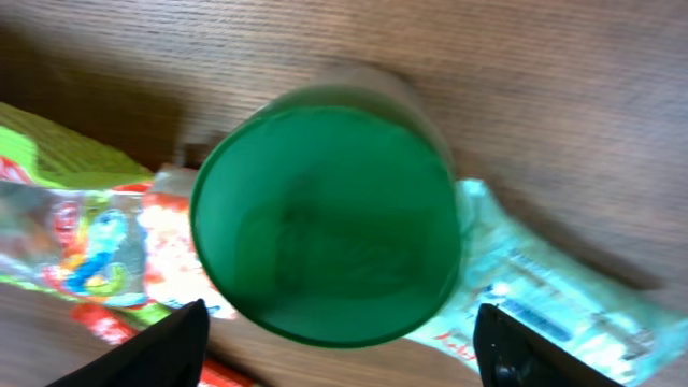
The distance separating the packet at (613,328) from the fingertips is 12.3 cm.
